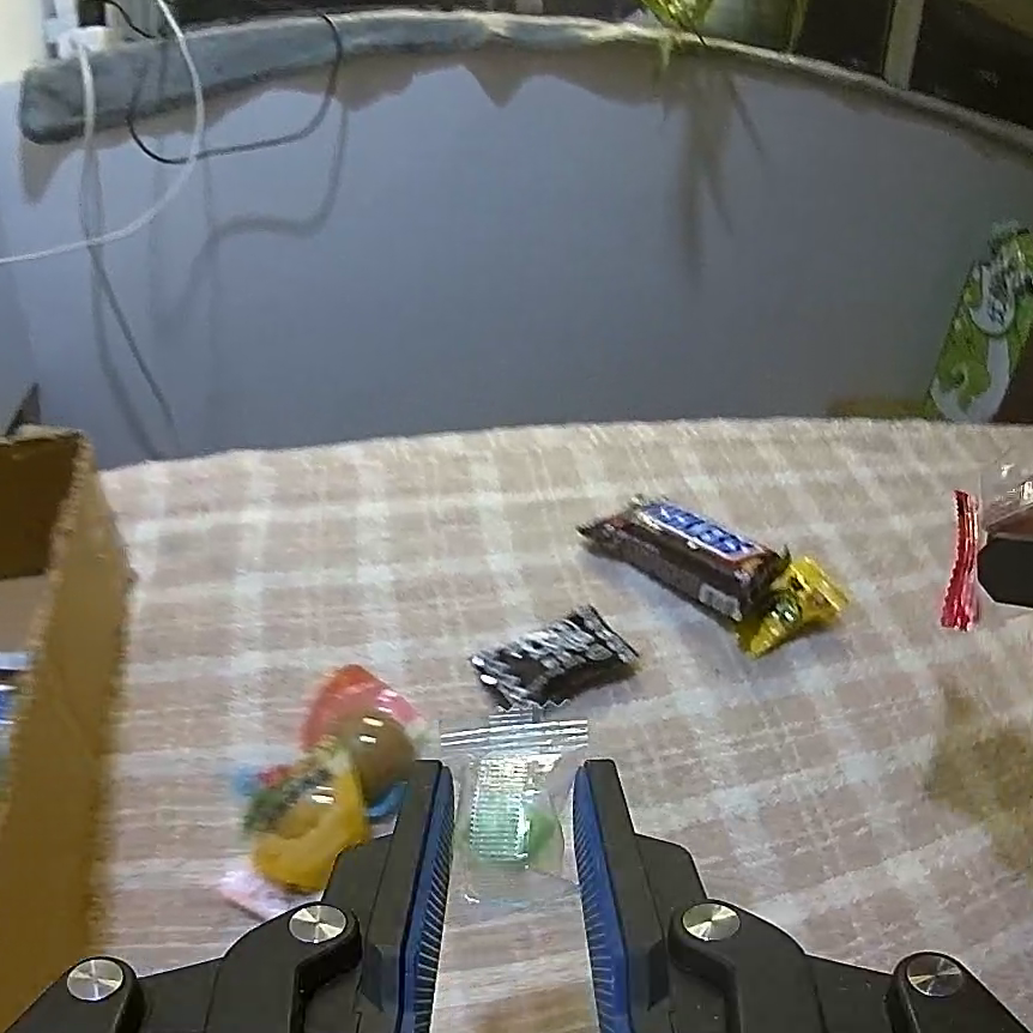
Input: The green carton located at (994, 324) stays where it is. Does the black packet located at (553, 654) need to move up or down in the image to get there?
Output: Up.
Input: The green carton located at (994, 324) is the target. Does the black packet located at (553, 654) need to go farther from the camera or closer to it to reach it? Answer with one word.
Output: Farther.
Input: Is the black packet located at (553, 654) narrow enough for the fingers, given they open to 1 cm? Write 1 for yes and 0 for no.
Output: 0
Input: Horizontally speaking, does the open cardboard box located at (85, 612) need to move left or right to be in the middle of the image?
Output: Right.
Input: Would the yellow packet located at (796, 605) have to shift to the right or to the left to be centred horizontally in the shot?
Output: Left.
